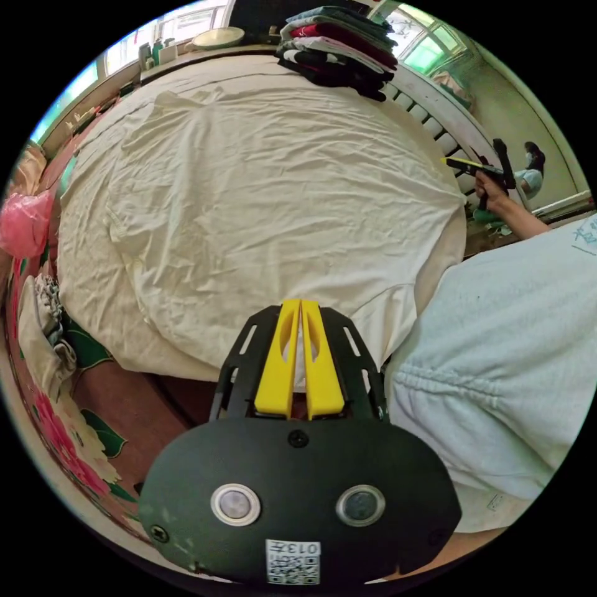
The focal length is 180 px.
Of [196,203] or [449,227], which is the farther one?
[449,227]

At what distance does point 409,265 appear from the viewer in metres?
0.238

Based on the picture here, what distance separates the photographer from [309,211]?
0.665 ft

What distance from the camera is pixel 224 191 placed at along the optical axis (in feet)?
0.579

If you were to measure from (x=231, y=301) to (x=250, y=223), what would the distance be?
92 mm

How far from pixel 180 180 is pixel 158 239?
0.285 ft

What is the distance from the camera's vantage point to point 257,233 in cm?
18.4

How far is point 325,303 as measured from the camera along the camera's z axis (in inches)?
7.92

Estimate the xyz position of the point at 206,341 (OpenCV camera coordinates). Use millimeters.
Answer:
(-96, 38, 157)

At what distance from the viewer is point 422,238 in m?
0.256

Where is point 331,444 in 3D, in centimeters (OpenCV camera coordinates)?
(0.9, 4.4, 4.4)

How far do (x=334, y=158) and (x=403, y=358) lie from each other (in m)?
0.321

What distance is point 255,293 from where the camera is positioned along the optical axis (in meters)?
0.180

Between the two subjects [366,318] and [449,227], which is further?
[449,227]

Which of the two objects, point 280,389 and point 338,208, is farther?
point 338,208

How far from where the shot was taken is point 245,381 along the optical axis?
6.7 cm

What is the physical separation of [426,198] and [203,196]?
41.5 centimetres

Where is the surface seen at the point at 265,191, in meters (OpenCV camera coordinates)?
(-0.046, -0.140, 0.190)

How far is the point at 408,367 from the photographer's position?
0.636 ft

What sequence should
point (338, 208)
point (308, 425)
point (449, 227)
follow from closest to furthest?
point (308, 425)
point (338, 208)
point (449, 227)

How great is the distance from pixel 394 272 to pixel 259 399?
0.240 metres

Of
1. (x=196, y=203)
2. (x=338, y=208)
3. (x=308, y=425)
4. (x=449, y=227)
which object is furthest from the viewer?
(x=449, y=227)

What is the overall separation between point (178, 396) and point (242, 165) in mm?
353
